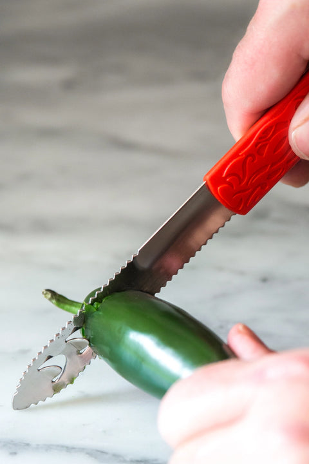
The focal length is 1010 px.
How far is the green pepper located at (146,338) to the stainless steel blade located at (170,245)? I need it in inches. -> Roughly 2.5 in.
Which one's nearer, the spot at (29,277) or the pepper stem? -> The pepper stem is closer to the camera.
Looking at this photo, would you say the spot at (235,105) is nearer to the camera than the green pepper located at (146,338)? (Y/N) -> N
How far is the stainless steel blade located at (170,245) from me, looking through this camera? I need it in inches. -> The stainless steel blade located at (170,245) sits about 18.1 in away.
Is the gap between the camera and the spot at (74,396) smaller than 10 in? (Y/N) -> N
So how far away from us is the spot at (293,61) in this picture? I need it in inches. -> Maybe 18.1 in.
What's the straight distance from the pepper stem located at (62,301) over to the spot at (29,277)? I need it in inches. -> ~3.7 in
